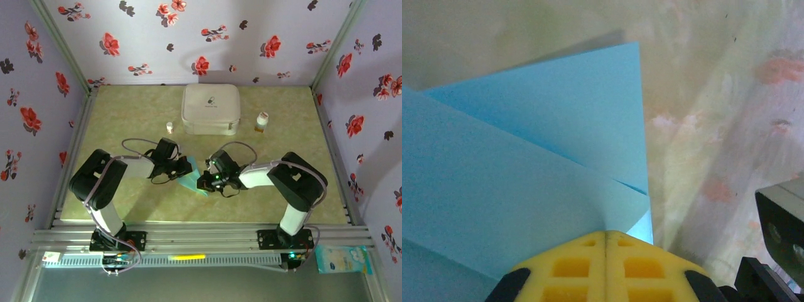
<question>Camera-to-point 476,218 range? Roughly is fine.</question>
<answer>around 59 mm</answer>
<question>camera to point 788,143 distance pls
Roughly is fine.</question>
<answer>around 278 mm</answer>
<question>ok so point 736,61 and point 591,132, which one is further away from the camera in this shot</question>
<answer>point 736,61</answer>
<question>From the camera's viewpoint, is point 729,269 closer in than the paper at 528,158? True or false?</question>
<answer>false</answer>
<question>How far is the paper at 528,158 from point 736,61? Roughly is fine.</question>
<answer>around 132 mm</answer>
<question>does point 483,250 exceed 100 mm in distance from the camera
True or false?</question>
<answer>false</answer>
